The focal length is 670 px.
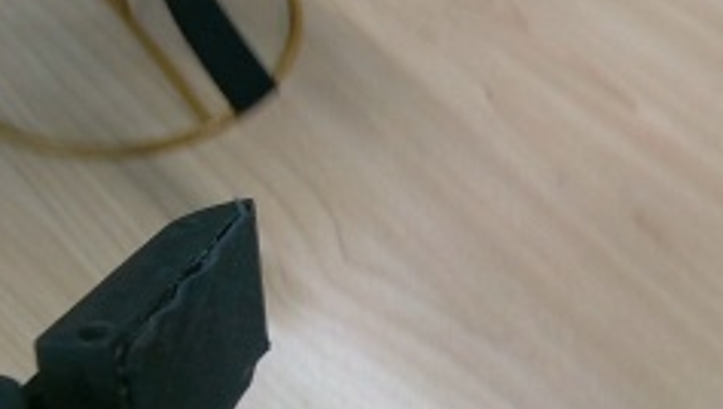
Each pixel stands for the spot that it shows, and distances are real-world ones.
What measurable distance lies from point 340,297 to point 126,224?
0.090 meters

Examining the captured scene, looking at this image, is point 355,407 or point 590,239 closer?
point 355,407

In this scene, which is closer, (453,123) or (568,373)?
(568,373)

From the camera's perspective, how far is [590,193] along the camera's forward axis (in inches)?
11.55

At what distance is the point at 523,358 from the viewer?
255mm

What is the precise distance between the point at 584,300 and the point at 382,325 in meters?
0.084

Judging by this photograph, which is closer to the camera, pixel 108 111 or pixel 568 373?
pixel 568 373

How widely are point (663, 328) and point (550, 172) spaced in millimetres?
85

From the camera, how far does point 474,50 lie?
1.104 ft

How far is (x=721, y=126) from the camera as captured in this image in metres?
0.317

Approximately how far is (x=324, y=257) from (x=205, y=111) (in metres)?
0.089

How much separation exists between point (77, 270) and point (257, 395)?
8.5 centimetres

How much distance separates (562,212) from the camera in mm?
289

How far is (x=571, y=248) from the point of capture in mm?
279

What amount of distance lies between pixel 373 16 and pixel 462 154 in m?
0.096

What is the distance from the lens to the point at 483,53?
336 millimetres

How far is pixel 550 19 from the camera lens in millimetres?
350

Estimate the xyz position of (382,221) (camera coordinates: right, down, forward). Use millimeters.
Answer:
(10, 7, 285)

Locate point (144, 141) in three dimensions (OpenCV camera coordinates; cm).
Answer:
(-9.1, -2.7, 30.3)

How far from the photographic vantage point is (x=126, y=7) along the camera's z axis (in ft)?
1.110

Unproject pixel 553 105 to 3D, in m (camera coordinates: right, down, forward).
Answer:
(0.096, -0.049, 0.320)
